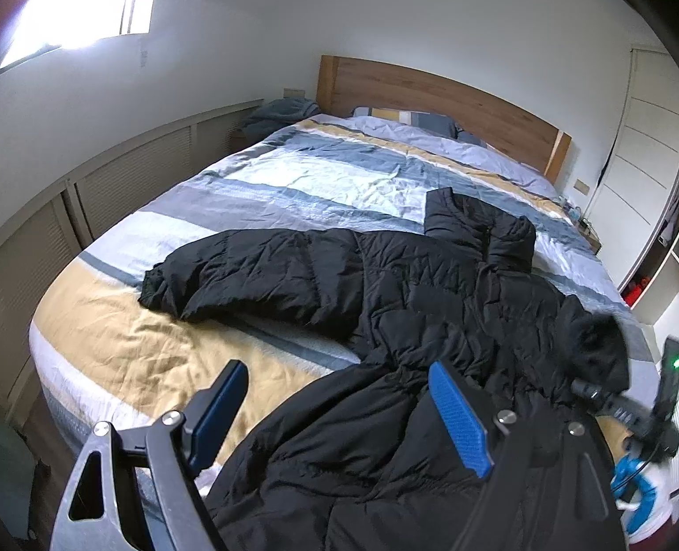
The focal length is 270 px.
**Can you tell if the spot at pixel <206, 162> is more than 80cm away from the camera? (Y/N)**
Y

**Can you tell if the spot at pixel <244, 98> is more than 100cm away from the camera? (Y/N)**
Y

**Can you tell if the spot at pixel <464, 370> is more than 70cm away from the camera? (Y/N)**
N

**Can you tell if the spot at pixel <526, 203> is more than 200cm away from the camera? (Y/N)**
N

